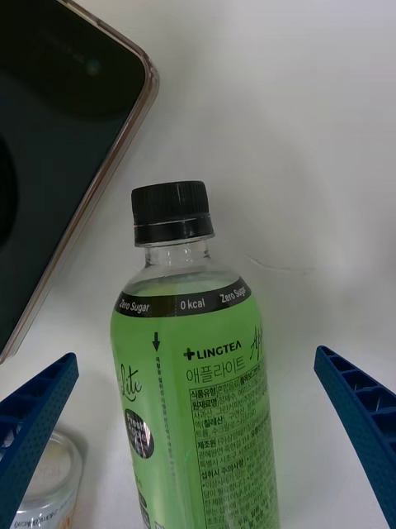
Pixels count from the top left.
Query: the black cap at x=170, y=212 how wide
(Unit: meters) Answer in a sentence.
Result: Edge to edge, the black cap at x=170, y=212 spans 0.028 m.
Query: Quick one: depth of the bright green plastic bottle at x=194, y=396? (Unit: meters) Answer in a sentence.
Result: Measured from the camera, the bright green plastic bottle at x=194, y=396 is 0.110 m away.
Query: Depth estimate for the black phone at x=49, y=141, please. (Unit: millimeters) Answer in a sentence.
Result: The black phone at x=49, y=141 sits 130 mm from the camera.
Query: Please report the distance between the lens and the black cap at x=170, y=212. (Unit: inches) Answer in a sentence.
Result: The range from the camera to the black cap at x=170, y=212 is 4.6 in.
